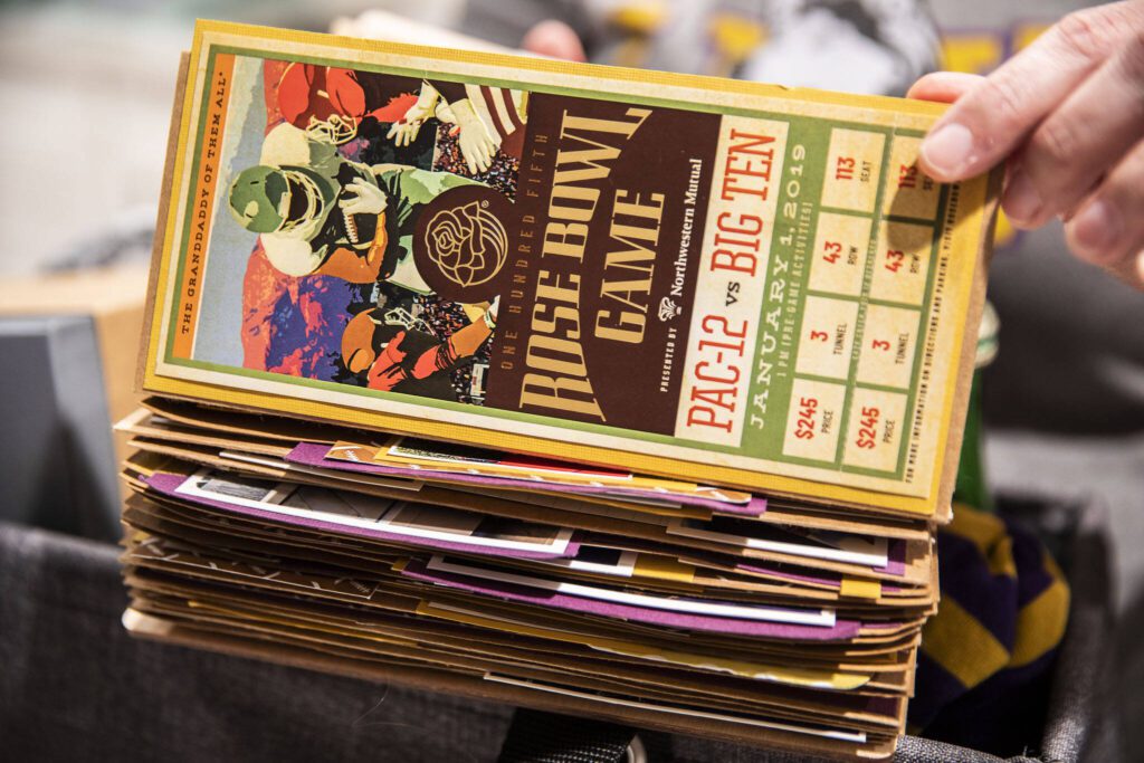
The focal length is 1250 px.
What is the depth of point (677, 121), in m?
0.295
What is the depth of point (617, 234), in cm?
29.8
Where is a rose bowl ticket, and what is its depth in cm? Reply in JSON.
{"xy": [568, 263], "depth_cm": 30.1}
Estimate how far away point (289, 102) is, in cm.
31.0
